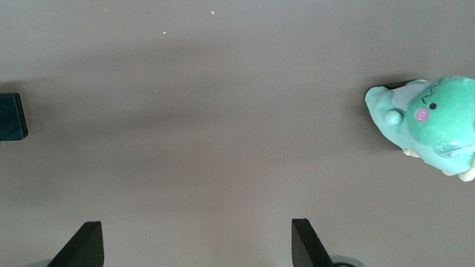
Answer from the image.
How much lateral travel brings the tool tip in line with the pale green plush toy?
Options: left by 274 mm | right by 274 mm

right by 274 mm

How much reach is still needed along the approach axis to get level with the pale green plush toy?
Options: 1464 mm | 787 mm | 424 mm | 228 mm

228 mm

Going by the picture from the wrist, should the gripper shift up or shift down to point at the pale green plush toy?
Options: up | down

up

